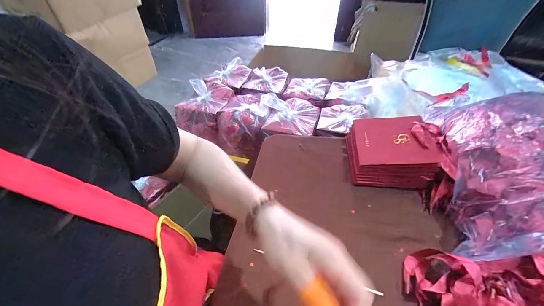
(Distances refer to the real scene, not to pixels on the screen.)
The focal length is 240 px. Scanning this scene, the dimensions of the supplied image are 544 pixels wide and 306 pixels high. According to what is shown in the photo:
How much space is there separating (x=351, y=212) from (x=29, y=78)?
456mm

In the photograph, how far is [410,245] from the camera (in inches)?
15.31

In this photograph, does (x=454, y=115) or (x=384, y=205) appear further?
(x=454, y=115)

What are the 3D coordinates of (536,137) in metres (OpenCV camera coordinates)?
(0.410, -0.025, 0.368)

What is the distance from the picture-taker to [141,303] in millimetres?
178

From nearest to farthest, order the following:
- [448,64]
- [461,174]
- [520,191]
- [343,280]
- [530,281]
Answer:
[343,280]
[530,281]
[520,191]
[461,174]
[448,64]

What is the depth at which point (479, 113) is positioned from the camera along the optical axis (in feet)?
1.55

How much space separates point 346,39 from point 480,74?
2023 millimetres

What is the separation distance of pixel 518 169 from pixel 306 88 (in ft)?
2.03

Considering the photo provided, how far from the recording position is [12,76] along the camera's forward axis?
7.33 inches

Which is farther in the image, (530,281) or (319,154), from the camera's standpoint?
(319,154)

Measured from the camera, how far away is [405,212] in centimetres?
42.8

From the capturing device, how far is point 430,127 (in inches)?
19.19

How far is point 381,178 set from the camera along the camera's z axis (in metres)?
0.46

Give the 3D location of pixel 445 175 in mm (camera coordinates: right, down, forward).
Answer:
(311, 40, 425)

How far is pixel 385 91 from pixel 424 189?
0.41 metres

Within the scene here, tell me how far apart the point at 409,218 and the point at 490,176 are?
0.447 ft

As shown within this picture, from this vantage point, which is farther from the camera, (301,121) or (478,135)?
(301,121)

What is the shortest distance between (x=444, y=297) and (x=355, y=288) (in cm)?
23.0

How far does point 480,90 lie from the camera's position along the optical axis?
736 millimetres

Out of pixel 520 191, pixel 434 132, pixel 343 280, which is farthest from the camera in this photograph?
pixel 434 132

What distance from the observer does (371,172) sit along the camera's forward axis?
0.46m

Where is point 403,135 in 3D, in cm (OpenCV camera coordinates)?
(26.5, -3.4, 47.7)
